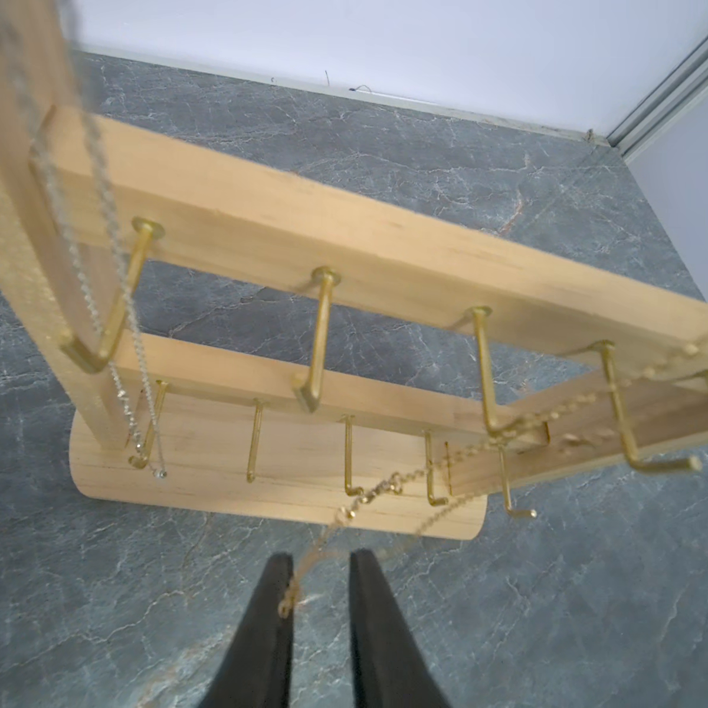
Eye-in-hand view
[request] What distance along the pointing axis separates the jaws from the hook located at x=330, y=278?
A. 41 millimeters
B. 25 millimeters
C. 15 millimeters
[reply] B.
